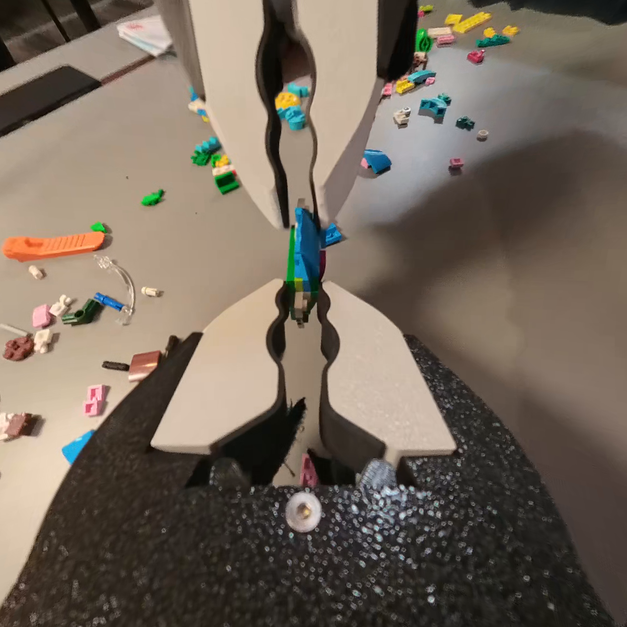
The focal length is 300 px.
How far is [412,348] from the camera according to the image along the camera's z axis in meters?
0.092

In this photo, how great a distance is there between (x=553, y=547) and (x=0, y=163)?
463mm

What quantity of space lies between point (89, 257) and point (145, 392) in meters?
0.202

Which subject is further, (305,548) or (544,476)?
(544,476)

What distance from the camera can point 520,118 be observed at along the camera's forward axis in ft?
0.861

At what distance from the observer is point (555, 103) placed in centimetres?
26.8

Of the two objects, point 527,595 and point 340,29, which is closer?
point 527,595

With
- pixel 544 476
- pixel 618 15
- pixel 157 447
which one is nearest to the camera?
pixel 157 447

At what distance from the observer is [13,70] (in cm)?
38.5

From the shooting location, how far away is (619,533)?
129mm

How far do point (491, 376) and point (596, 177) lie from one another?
0.183 metres

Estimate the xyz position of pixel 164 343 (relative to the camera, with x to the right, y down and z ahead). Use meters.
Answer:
(-0.092, 0.018, 0.180)

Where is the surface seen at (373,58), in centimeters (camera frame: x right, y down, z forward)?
(2.0, -8.6, 9.9)

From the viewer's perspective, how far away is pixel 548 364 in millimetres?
163

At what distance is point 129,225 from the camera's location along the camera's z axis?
22.9 centimetres

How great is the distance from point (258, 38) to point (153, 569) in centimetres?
14.5

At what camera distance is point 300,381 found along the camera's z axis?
165 millimetres

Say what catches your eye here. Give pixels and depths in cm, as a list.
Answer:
- orange brick separator (53, 247): 21.5 cm
- desk (520, 296): 18.2 cm
- small blue-green lego assembly (304, 257): 11.7 cm
